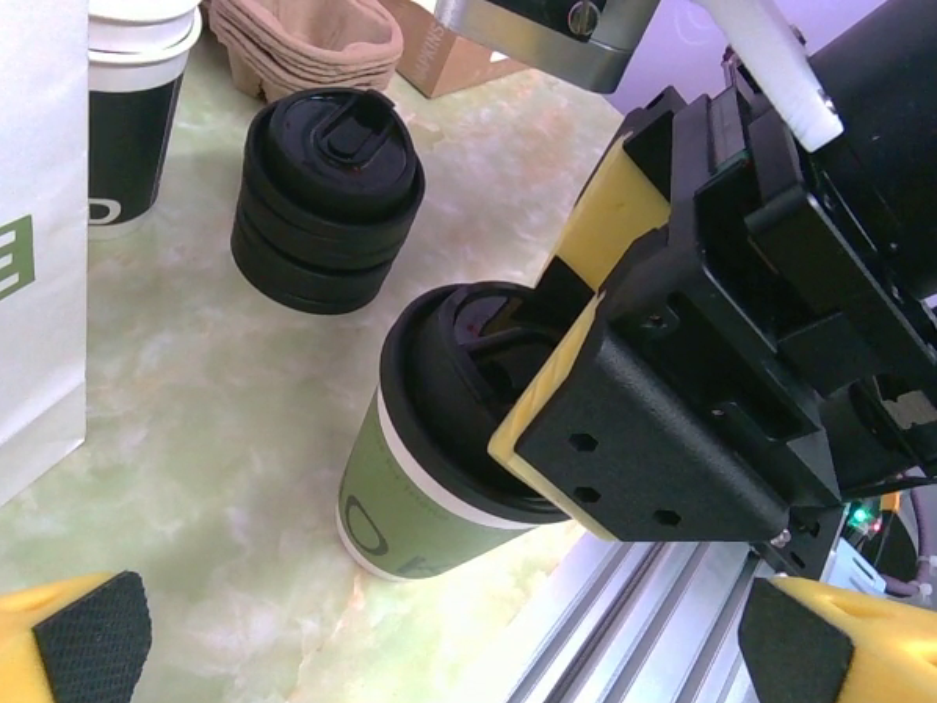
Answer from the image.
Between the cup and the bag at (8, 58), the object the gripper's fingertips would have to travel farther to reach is the cup.
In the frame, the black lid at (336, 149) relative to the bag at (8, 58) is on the right.
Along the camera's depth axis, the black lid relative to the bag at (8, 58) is farther.
